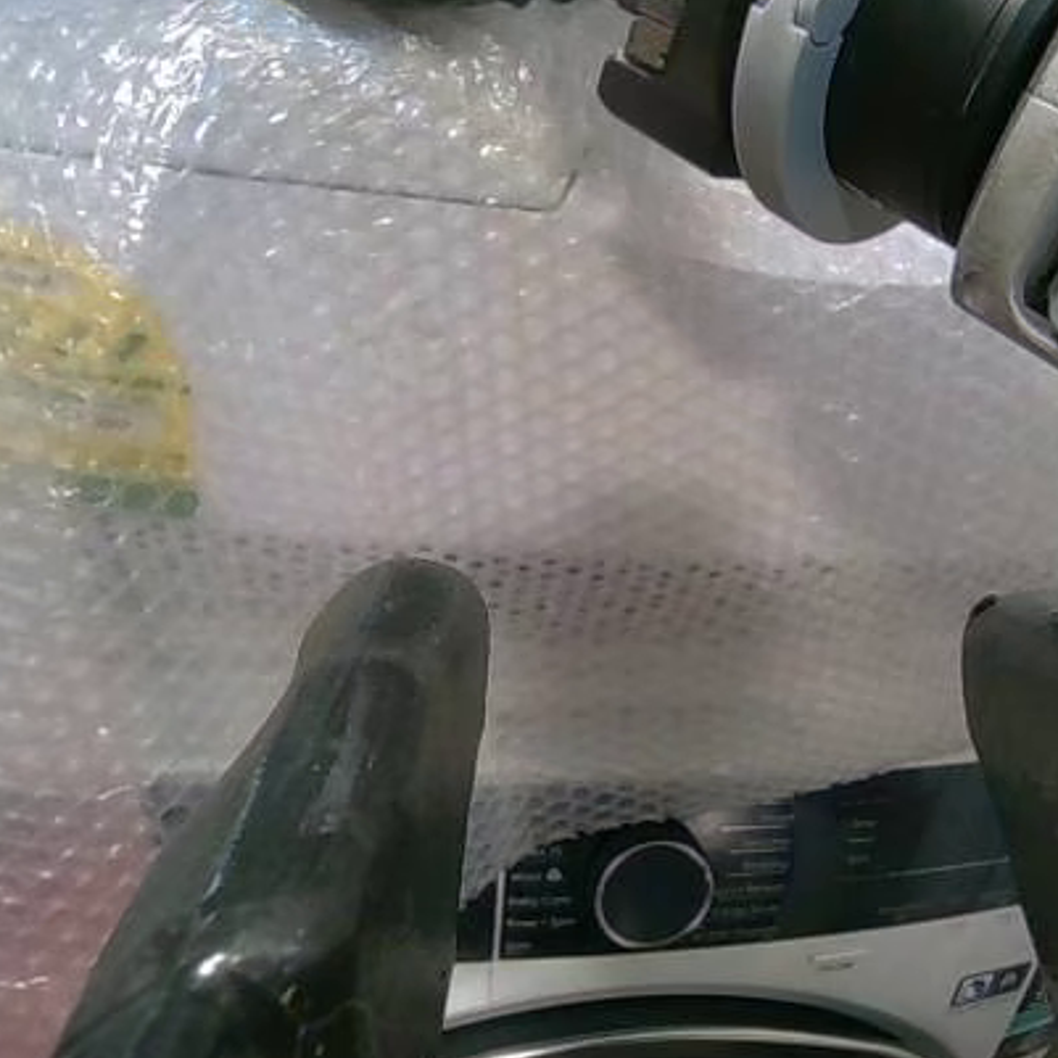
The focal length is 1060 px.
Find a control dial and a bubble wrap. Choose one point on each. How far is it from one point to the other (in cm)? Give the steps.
Control dial: at (658, 877), depth: about 42.4 cm
Bubble wrap: at (230, 302), depth: about 24.9 cm
Offset across the image: about 22.2 cm
Depth offset = 42.4 - 24.9 = 17.5 cm
Distance = sqrt(offset across the image^2 + depth offset^2) = sqrt(22.2^2 + 17.5^2) = 28.3 cm
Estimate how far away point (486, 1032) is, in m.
0.45
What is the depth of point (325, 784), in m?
0.07
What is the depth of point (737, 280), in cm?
26.9
